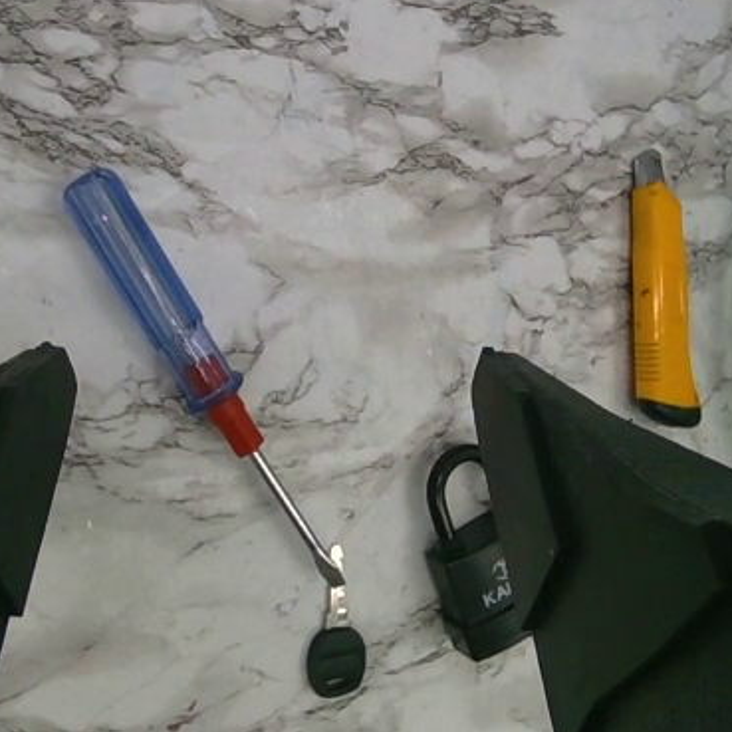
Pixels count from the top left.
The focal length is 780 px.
Of the gripper's left or right sides in the wrist camera view, which one lacks the black padlock at (x=465, y=560)?
Options: left | right
Answer: left
If the yellow utility knife at (x=667, y=395) were stacked directly on top of the black padlock at (x=465, y=560), which way would the yellow utility knife at (x=667, y=395) have to shift sideways in the image: right or left?
Options: left | right
Answer: left
In top-left-origin pixel coordinates, is the y of the yellow utility knife at (x=667, y=395) minus the y of the black padlock at (x=465, y=560) positive or negative?
Options: positive | negative
Answer: negative
